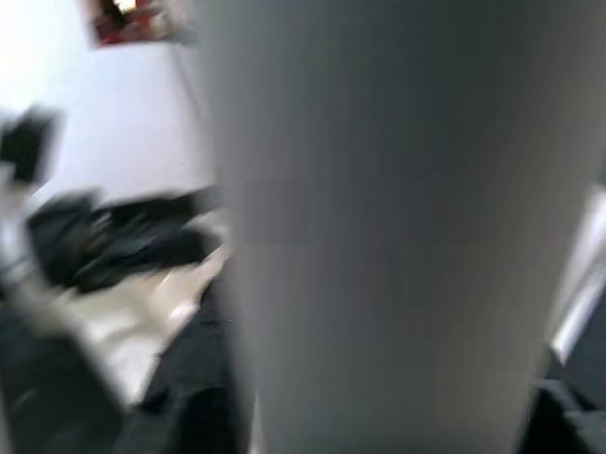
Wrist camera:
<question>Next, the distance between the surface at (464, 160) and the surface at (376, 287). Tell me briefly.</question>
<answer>1.8 cm or so.</answer>
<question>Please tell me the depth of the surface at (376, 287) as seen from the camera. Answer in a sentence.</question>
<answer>That's 5.0 cm.</answer>
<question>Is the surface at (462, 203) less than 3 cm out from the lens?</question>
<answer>No</answer>
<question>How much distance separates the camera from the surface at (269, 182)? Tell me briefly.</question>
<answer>4.9 cm, roughly.</answer>
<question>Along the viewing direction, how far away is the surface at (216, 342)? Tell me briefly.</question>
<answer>Around 6.9 cm.</answer>
